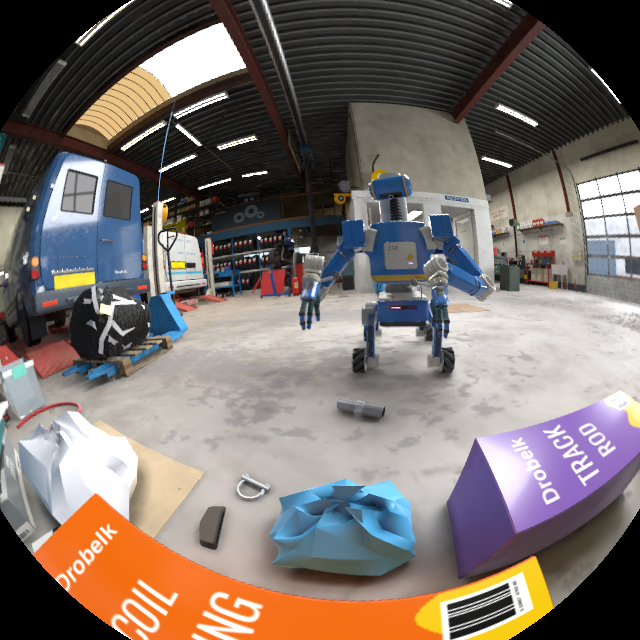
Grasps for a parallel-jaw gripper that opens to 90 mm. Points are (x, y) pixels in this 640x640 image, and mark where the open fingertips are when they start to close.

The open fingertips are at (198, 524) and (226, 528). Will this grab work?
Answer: Yes

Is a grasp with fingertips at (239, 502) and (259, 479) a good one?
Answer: Yes

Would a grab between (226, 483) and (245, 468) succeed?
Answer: No

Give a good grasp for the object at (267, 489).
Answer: [[240, 501], [259, 480]]

